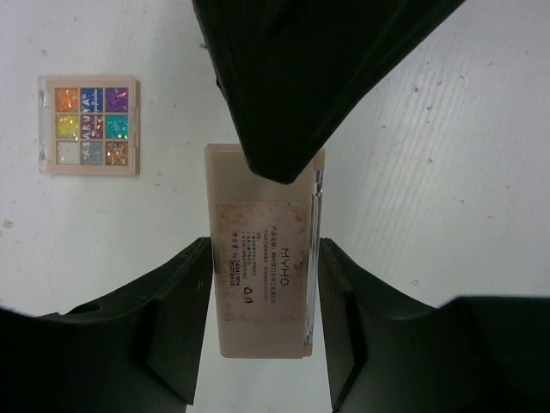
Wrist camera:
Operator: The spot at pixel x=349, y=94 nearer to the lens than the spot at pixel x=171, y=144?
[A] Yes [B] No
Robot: [A]
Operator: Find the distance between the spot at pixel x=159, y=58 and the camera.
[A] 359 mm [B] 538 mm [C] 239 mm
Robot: [C]
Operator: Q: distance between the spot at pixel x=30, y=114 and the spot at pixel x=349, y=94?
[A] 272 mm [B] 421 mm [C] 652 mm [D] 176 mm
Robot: [A]
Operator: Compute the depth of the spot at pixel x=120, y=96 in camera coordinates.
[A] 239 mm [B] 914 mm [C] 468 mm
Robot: [A]
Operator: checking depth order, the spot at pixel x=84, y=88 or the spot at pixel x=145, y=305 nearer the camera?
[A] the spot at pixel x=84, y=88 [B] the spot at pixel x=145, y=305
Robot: [B]
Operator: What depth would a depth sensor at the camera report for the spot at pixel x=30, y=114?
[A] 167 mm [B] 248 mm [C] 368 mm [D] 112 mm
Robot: [B]
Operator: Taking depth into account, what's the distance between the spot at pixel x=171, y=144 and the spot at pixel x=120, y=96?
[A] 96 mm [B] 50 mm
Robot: [B]
